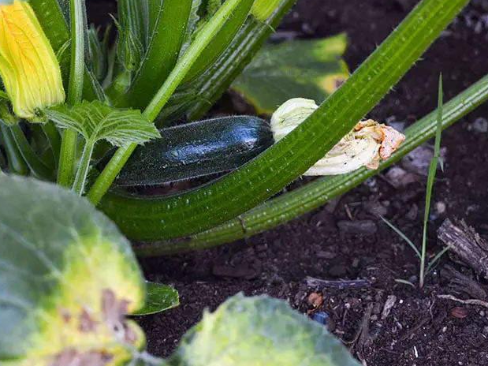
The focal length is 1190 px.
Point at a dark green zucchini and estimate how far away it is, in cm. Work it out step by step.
Location: (197, 151)
Endpoints: (118, 174), (270, 130)
Size in pixels = √((270 - 118)² + (174 - 130)²) = 158 px
Real size ≈ 13.5 cm
Depth = focal length × real size / size in pixels = 1190 × 13.5 / 158 = 101.7 cm
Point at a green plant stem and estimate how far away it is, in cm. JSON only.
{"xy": [355, 178], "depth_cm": 103.2}
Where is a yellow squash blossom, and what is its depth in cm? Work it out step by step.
Location: (24, 58)
Endpoints: (5, 5), (41, 107)
Size in pixels = √((41 - 5)² + (107 - 5)²) = 108 px
Real size ≈ 8.1 cm
Depth = focal length × real size / size in pixels = 1190 × 8.1 / 108 = 89.2 cm
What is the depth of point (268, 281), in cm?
105.5
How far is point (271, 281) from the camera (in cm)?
105.1
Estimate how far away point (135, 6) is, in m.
1.056
